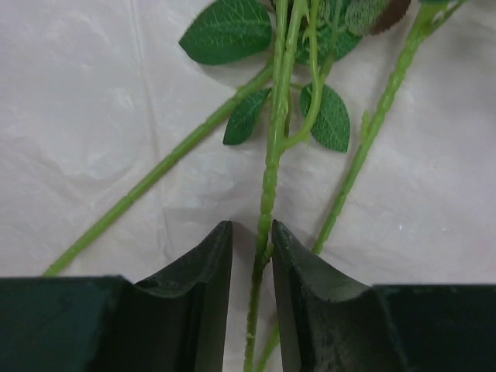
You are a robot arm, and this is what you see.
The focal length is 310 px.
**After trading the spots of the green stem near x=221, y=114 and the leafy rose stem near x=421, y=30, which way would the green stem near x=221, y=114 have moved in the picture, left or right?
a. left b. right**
b.

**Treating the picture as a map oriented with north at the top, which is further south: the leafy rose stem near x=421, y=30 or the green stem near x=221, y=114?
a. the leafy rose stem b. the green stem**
b.

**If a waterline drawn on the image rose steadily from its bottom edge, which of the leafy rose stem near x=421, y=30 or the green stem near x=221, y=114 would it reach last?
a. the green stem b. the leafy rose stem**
b.

